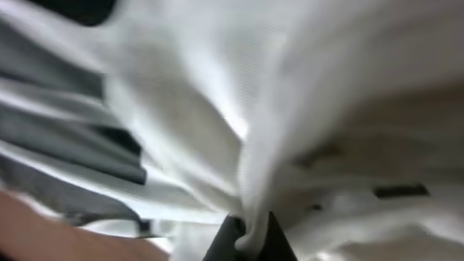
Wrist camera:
the white shirt @ (x=333, y=64) separation from fingertips - 6 cm.
